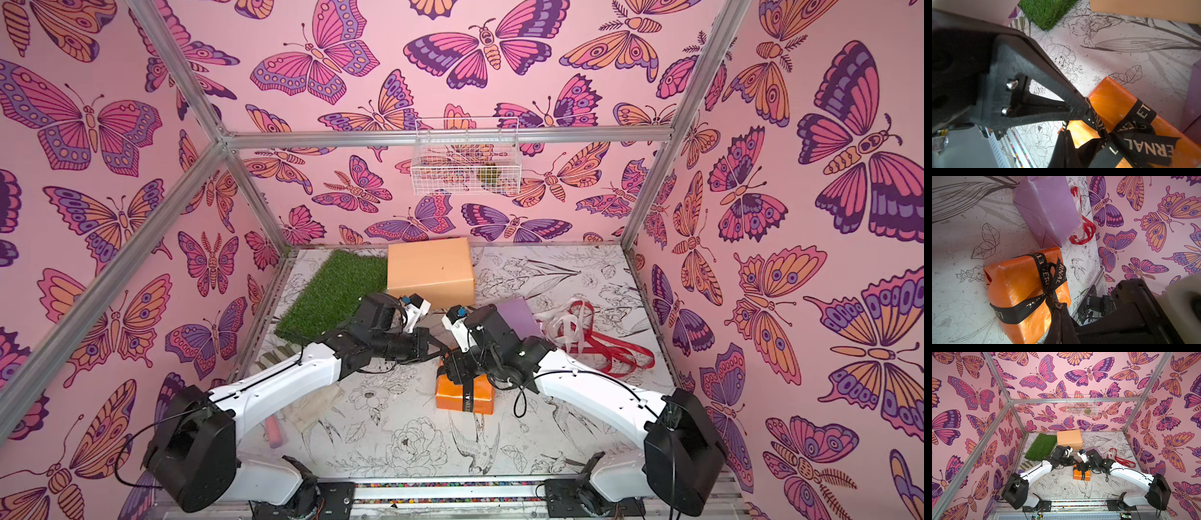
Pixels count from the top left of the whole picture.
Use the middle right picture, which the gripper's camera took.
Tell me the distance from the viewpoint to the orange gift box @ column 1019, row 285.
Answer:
5.4 inches
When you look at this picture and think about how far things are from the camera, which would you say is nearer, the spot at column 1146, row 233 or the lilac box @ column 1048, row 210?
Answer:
the lilac box @ column 1048, row 210
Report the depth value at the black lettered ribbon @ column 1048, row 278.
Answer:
6.8 inches
